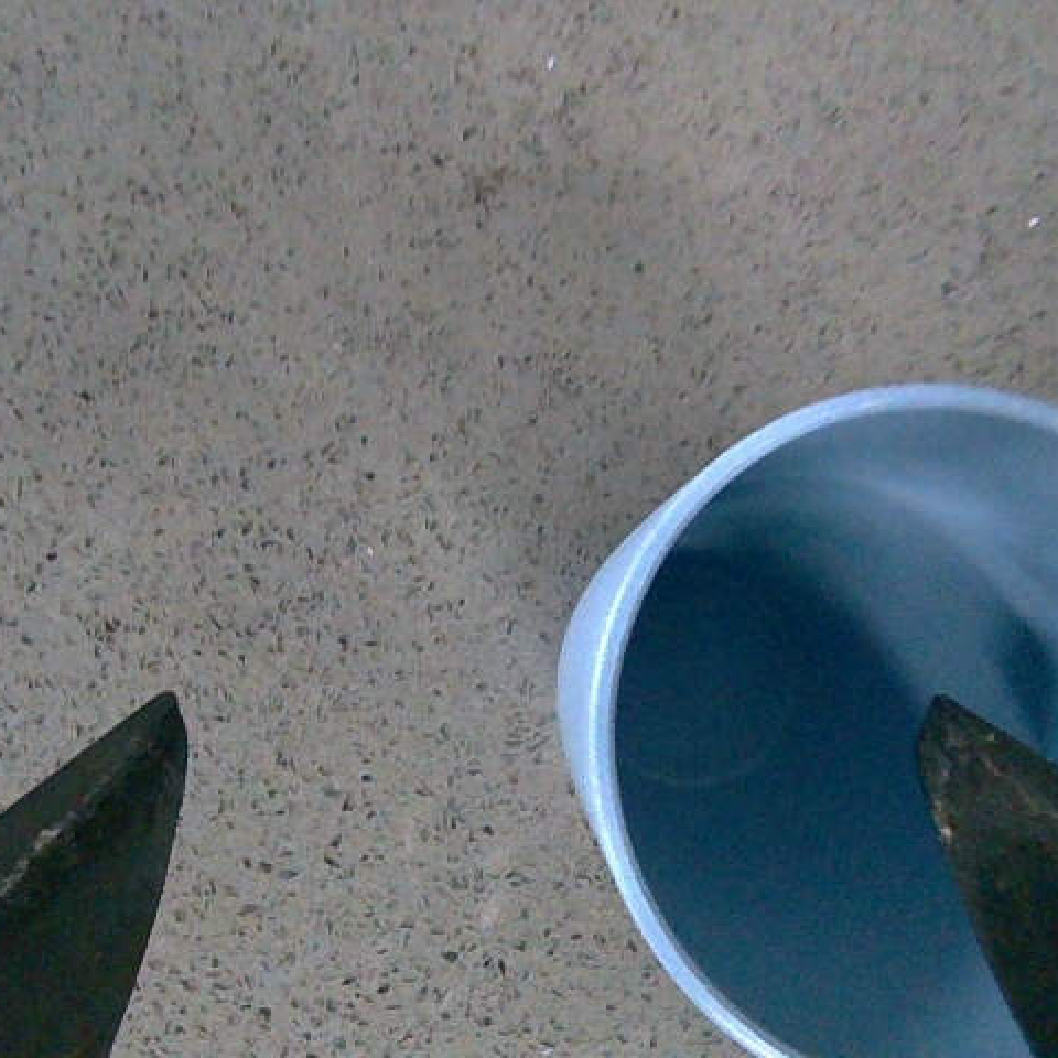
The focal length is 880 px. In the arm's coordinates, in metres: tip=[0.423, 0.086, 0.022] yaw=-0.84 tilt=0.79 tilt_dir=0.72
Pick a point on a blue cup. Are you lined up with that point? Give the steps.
Blue cup: pixel (902, 545)
Spot straight below the gripper: (541, 727)
Offset right in the picture ≈ 0.065 m
Offset up in the picture ≈ 0.033 m
Picture right, in the arm's axes = (cos(yaw), sin(yaw)) = (cos(-0.84), sin(-0.84)) = (0.667, -0.745)
Picture up, in the arm's axes = (-sin(yaw), cos(yaw)) = (0.745, 0.667)
Move = offset right × picture right + offset up × picture up = 0.065 × (0.667, -0.745) + 0.033 × (0.745, 0.667) = (0.068, -0.026) m
New position = tip + move = (0.423, 0.086) + (0.068, -0.026) = (0.491, 0.060) m
Length of the move = √(0.068² + (-0.026)²) = 0.073 m
Lined up (within 0.02 m)? 0.073 ≥ 0.02, so no
